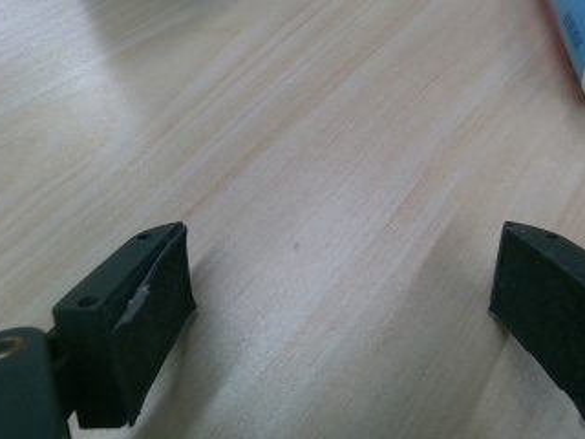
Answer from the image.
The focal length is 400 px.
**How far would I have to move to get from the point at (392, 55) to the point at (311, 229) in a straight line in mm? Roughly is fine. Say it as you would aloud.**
Eighty millimetres.

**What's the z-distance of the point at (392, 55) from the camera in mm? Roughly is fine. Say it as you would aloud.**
One hundred forty-eight millimetres.

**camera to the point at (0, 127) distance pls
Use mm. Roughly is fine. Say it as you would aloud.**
One hundred thirty-five millimetres.

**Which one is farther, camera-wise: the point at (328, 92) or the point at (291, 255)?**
The point at (328, 92).

